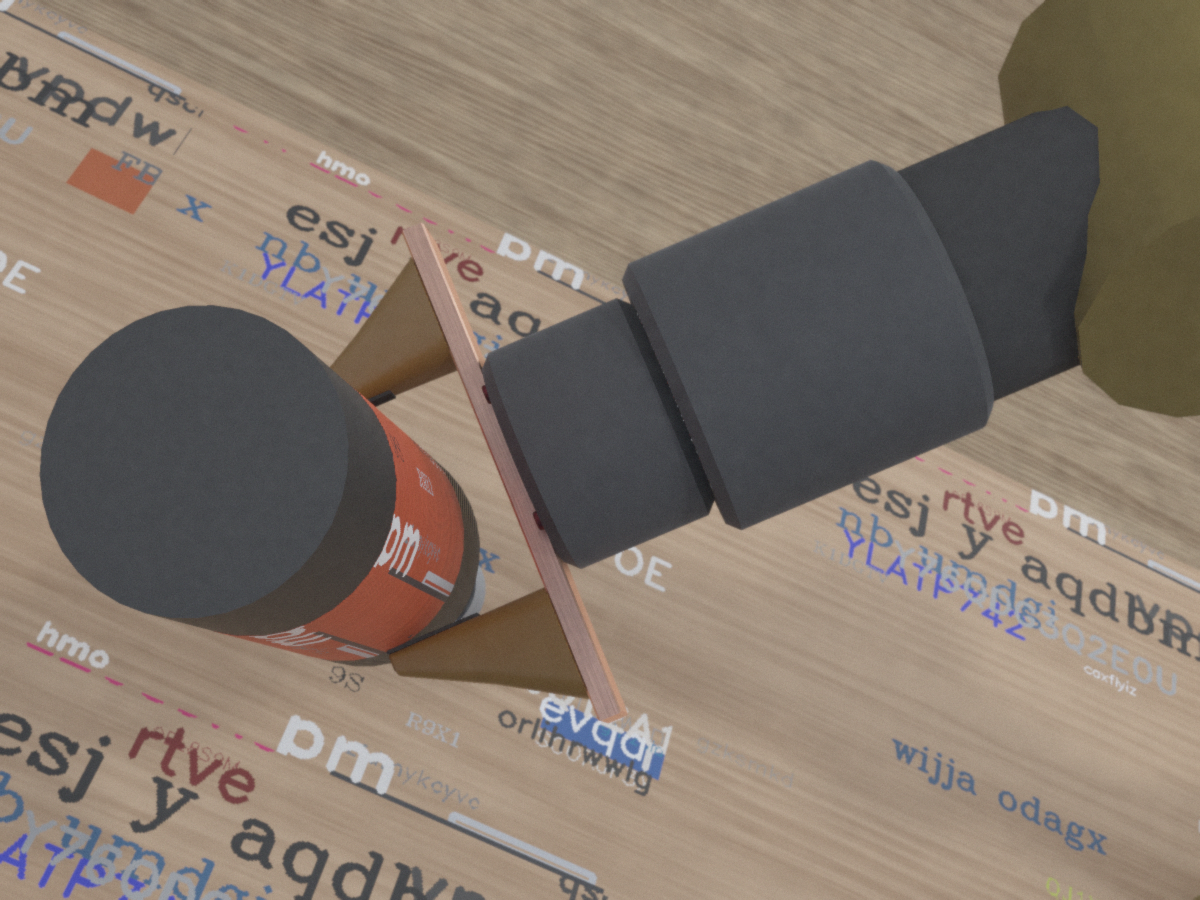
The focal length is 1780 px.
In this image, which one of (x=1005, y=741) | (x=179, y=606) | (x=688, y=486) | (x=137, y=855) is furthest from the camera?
(x=1005, y=741)

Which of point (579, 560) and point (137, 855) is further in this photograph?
point (137, 855)

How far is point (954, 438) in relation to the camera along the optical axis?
43.5 centimetres

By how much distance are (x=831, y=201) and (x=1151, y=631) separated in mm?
579

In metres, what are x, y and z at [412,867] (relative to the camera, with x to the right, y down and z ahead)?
(-0.072, 0.161, 0.689)

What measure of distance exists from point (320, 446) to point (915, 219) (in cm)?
15.7

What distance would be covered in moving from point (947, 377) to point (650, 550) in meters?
0.426

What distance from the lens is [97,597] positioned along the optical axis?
2.316 feet

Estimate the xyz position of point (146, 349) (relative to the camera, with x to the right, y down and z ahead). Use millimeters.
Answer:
(-87, -19, 341)

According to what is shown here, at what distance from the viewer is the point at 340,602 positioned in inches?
14.49

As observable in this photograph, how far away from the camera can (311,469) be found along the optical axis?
333mm

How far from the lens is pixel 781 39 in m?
2.649

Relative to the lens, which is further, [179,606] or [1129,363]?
[1129,363]

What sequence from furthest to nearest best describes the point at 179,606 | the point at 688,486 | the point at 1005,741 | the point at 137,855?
1. the point at 1005,741
2. the point at 137,855
3. the point at 688,486
4. the point at 179,606

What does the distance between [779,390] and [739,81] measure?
2202mm

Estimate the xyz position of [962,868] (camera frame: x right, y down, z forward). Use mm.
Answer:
(161, 186, 791)

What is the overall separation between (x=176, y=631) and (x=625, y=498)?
0.343 meters

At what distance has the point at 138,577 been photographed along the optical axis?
33.2cm

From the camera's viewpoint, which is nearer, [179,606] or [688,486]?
[179,606]

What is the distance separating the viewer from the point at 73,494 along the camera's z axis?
13.26 inches

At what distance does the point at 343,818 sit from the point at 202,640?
0.302 ft

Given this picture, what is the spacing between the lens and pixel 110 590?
33.3 cm

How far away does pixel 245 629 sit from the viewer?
1.166ft
